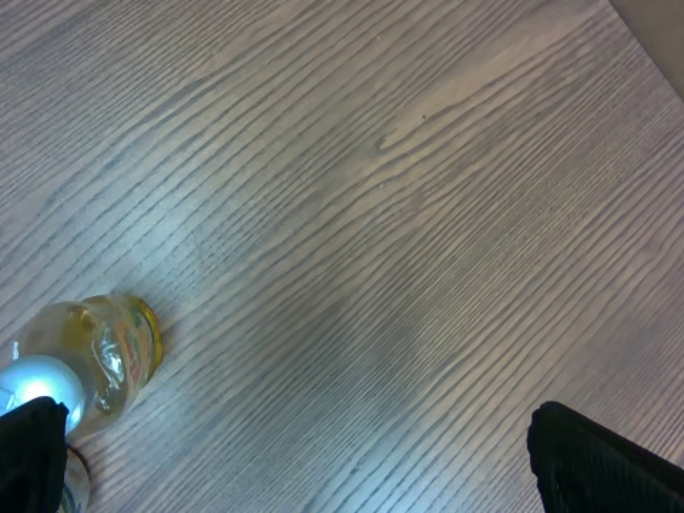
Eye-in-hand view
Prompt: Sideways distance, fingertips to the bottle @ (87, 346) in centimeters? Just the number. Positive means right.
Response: -9.1

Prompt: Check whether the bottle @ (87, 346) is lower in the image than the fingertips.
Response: no

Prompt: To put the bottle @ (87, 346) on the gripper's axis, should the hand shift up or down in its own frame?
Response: down

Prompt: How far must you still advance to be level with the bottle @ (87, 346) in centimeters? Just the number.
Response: 8.3

